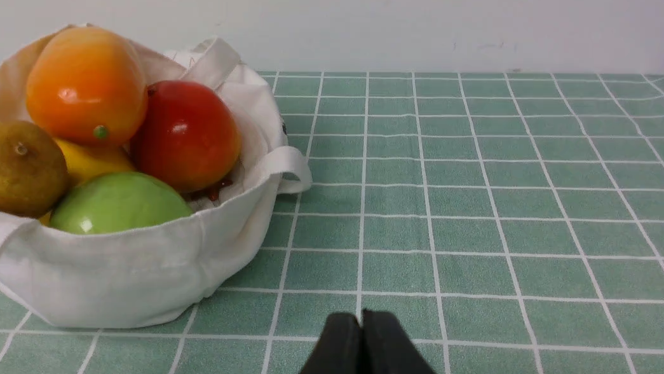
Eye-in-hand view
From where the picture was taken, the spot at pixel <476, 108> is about 513 mm away.
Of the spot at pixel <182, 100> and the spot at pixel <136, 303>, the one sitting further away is the spot at pixel <182, 100>.
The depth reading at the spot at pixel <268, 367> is 288 mm.
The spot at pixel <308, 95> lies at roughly 517 mm from the camera.
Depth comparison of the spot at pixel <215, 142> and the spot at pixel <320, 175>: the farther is the spot at pixel <320, 175>.
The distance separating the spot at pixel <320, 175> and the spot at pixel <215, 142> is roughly 101 mm.
